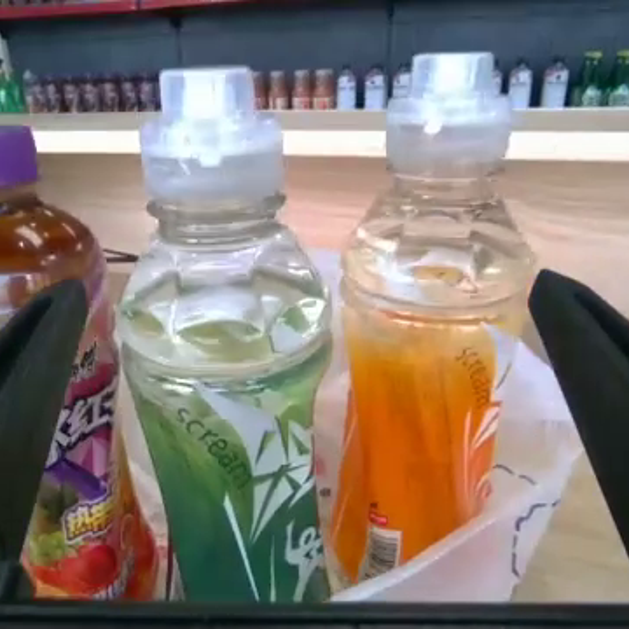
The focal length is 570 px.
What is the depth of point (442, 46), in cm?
176.8
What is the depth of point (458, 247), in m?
0.176
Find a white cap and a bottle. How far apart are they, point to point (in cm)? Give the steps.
White cap: pixel (446, 123), depth ~ 16.7 cm
Bottle: pixel (226, 338), depth ~ 15.2 cm
Gap in the image plane ~ 8.9 cm
Depth gap = 16.7 - 15.2 = 1.5 cm
Total distance = sqrt(gap in the image plane**2 + depth gap**2) = sqrt(8.9**2 + 1.5**2) = 9.0 cm
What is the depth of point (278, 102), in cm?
182.0
